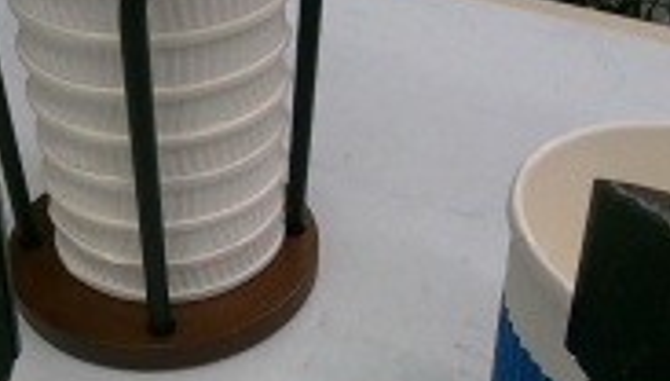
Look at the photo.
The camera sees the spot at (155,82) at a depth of 19.8 centimetres.
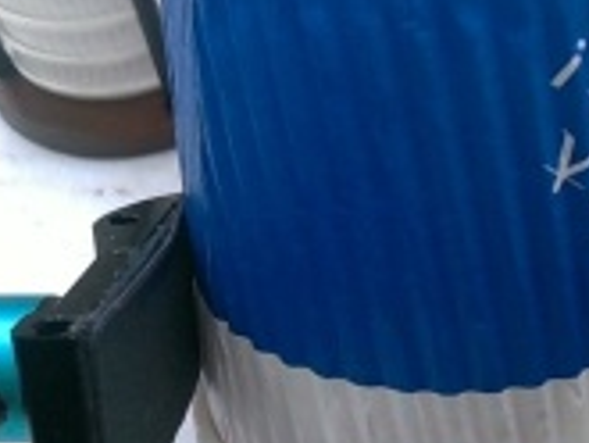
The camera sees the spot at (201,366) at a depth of 9.9 centimetres.
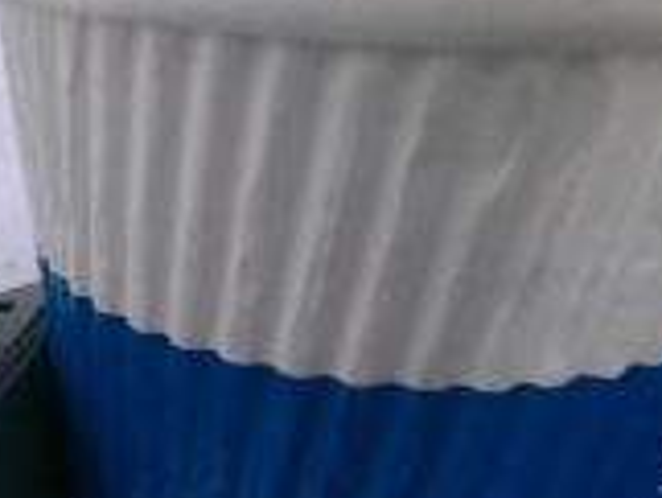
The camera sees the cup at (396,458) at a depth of 6.3 centimetres.
